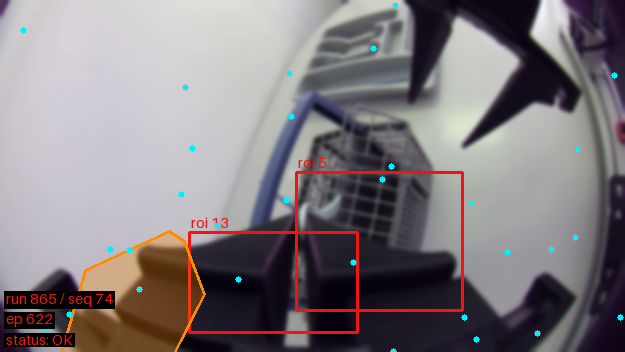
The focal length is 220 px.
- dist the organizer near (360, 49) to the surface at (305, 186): 43 centimeters.
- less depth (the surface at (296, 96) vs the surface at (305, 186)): The surface at (305, 186).
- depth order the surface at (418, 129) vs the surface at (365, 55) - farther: The surface at (365, 55).
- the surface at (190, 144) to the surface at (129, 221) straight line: 31 centimeters.
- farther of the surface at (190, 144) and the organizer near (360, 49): The surface at (190, 144).
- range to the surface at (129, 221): 49 centimeters.
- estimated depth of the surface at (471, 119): 26 centimeters.
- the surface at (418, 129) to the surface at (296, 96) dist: 32 centimeters.
